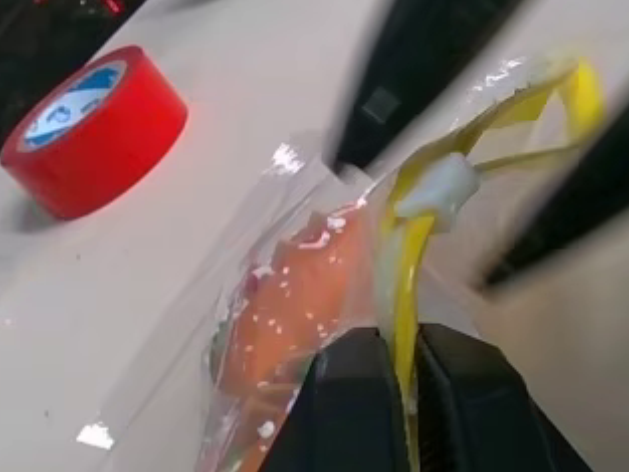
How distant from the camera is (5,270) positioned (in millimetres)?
481

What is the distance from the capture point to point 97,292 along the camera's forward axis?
390mm

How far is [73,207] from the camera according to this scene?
47.3 cm

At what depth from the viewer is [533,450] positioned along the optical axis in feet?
0.224

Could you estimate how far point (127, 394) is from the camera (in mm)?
309

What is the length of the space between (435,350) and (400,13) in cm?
5.3

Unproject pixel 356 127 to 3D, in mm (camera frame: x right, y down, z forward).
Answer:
(6, -16, 120)

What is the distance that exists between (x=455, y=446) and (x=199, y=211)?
0.331 metres

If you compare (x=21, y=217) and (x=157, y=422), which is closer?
(x=157, y=422)

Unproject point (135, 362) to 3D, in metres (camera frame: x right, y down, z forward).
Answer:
(-0.073, 0.052, 0.323)

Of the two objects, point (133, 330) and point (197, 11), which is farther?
point (197, 11)

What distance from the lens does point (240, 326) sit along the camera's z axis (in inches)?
9.56

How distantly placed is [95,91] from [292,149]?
0.191 m

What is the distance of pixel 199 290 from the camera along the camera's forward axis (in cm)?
33.5

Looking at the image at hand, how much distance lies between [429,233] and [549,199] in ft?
0.066

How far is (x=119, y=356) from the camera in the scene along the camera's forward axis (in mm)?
334

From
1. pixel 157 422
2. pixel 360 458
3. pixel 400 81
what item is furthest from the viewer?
pixel 157 422

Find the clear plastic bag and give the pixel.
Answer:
(282, 302)
